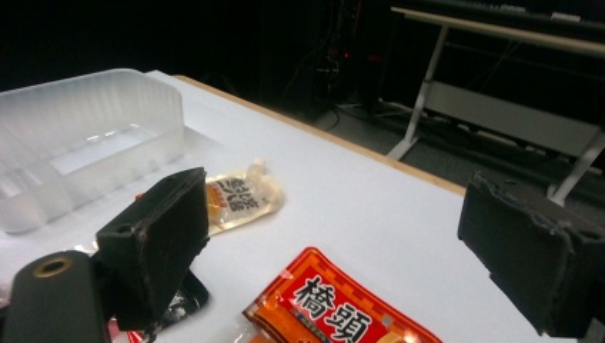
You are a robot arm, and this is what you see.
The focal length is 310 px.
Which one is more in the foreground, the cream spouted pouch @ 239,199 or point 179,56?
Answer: the cream spouted pouch @ 239,199
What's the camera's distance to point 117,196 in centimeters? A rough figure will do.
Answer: approximately 37cm
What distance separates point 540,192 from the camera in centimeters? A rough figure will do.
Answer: approximately 154cm
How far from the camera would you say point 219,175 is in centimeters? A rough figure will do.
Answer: approximately 42cm
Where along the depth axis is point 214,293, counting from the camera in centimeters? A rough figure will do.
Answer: approximately 28cm
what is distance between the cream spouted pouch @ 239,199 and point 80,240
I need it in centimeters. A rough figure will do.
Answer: approximately 16cm
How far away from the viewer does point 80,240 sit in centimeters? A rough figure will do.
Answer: approximately 31cm
